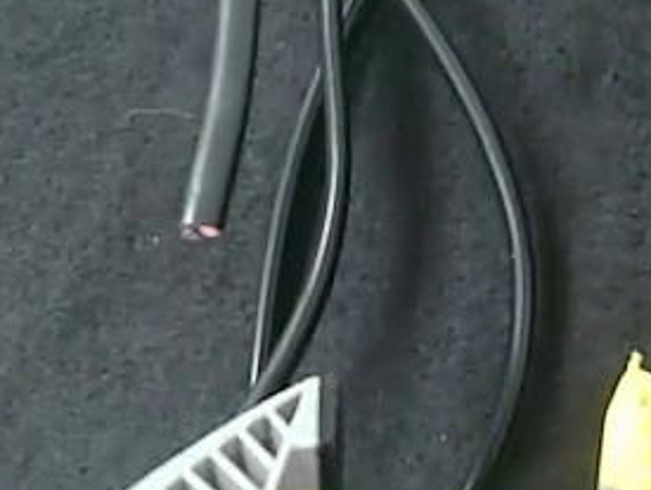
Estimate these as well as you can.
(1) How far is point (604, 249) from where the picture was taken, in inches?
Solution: 5.5
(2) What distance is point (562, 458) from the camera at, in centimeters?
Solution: 13.9
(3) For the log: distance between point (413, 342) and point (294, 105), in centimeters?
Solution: 3.9
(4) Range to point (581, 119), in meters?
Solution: 0.145
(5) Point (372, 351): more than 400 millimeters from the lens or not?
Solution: No.
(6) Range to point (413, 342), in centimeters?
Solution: 14.8
